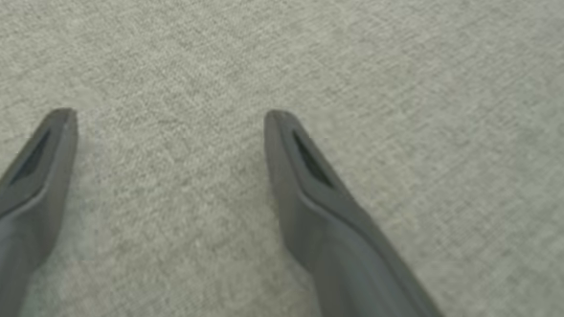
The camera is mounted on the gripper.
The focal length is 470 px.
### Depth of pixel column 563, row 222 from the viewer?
11.6 centimetres

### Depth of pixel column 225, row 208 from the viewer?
9.8 centimetres

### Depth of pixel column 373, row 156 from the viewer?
11.4 centimetres

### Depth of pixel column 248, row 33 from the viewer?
13.3 centimetres

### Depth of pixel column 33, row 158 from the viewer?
8.2 centimetres

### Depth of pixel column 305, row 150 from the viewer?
9.8 centimetres

